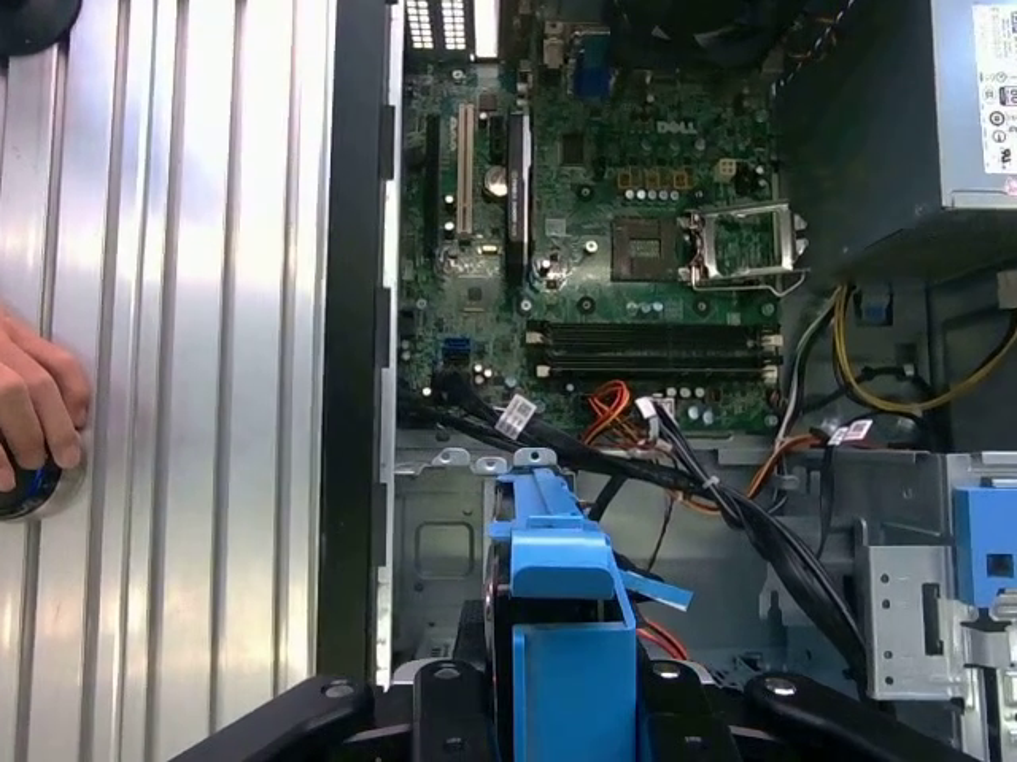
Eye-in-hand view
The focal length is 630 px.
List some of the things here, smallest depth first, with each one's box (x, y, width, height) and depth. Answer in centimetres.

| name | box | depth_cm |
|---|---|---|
| blue plastic bracket | [489, 468, 148, 294] | 10.8 |
| blue plastic bracket | [953, 487, 64, 121] | 24.4 |
| black cable bundle | [655, 405, 211, 281] | 29.5 |
| gray power supply | [777, 0, 240, 279] | 29.9 |
| black cable bundle | [399, 373, 302, 121] | 35.2 |
| orange cable | [747, 433, 71, 65] | 37.4 |
| yellow cable | [834, 287, 183, 126] | 38.2 |
| green motherboard | [399, 29, 381, 406] | 40.6 |

